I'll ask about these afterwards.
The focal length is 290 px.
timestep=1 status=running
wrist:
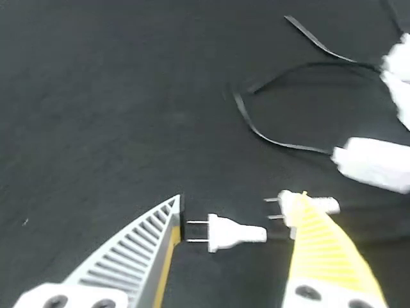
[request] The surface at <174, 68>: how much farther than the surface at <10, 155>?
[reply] 0.047 m.
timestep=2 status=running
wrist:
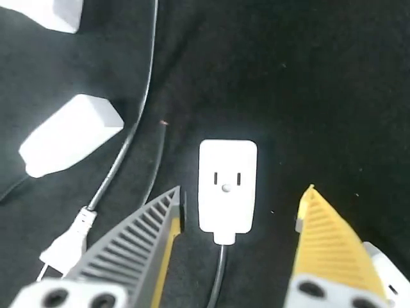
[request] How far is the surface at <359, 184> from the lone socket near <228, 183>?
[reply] Around 0.080 m.
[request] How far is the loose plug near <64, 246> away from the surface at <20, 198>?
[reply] roughly 0.041 m
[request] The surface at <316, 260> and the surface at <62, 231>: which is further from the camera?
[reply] That would be the surface at <62, 231>.
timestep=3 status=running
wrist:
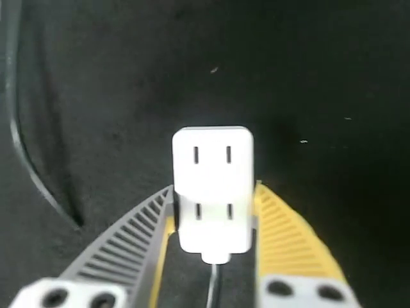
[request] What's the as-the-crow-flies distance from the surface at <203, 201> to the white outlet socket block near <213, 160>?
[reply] About 0.017 m, straight-line.
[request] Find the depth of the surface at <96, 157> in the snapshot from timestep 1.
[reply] 0.227 m.
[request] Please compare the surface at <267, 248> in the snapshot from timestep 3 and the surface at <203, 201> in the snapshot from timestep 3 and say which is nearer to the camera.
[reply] The closer one is the surface at <267, 248> in the snapshot from timestep 3.
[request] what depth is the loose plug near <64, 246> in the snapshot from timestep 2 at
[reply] Roughly 0.166 m from the viewpoint.
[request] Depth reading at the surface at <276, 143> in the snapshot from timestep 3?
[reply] The depth is 0.132 m.
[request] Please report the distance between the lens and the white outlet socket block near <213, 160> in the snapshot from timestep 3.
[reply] Roughly 0.117 m.
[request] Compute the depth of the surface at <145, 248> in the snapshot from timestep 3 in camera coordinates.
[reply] Approximately 0.092 m.
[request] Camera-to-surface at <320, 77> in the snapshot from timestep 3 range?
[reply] Close to 0.125 m.
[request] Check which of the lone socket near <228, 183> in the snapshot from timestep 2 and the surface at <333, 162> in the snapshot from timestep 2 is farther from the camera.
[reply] My answer is the surface at <333, 162> in the snapshot from timestep 2.
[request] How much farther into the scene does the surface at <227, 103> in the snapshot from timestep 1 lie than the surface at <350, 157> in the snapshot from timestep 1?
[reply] Estimated 0.046 m.
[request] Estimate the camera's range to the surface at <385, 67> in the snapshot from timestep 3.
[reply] Estimated at 0.121 m.
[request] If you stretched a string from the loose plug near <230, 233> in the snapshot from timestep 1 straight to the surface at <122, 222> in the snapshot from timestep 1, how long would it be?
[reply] 0.075 m
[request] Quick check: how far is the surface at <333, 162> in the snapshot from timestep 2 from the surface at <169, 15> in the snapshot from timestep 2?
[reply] The distance is about 0.120 m.
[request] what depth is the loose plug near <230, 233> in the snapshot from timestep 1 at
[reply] Estimated at 0.193 m.
